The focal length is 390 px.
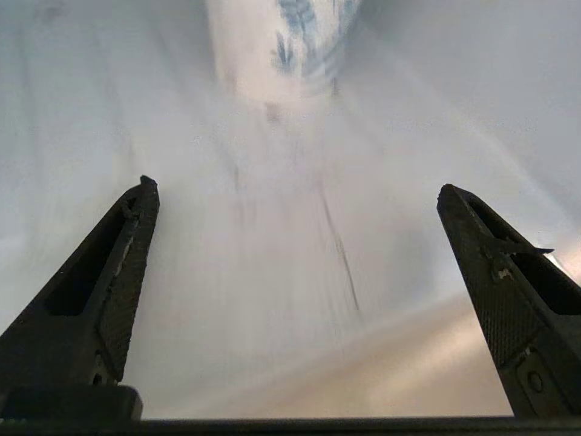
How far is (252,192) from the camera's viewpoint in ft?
0.496

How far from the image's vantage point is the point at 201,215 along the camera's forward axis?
0.143 metres

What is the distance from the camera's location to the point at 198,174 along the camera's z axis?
0.498 feet

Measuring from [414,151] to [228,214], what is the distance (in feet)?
0.289

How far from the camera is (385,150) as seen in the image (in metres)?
0.172

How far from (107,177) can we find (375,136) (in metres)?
0.112

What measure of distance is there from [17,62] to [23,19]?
3.1 centimetres

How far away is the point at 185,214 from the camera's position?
14.2 cm

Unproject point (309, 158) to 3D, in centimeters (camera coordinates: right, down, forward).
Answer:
(0.8, -2.5, 16.4)

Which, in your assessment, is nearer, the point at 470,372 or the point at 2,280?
the point at 2,280

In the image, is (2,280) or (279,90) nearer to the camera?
(2,280)

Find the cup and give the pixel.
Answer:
[282, 48]

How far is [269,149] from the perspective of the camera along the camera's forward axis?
0.536 feet

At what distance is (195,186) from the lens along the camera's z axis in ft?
0.489

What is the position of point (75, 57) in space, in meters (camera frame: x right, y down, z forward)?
(-0.099, -0.074, 0.176)

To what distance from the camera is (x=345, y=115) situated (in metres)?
0.178

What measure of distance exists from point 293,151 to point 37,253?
0.101m
